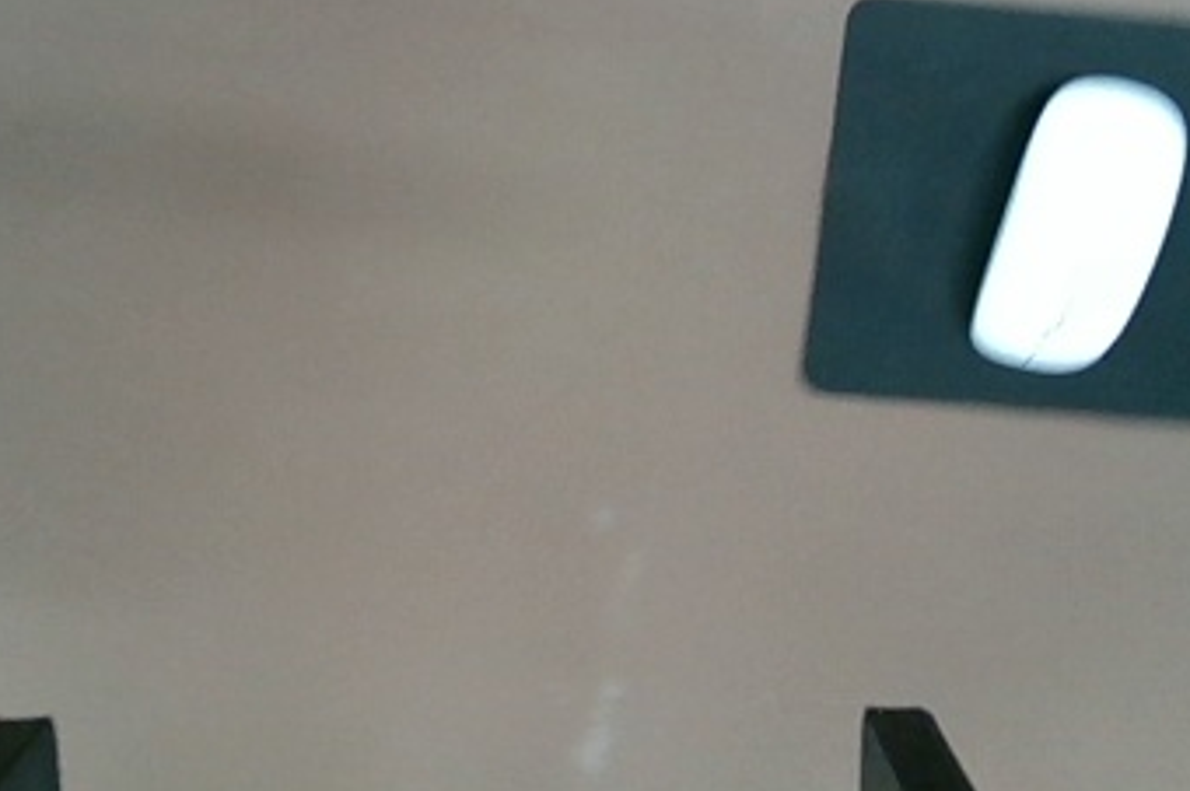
1. Measure the width of the white mouse from the image. No need to be exact.
approx. 0.06 m
2. How long is the white mouse please? No need to be exact.
approx. 0.11 m
3. Let me know the depth of the white mouse. No need to be exact.
approx. 0.49 m
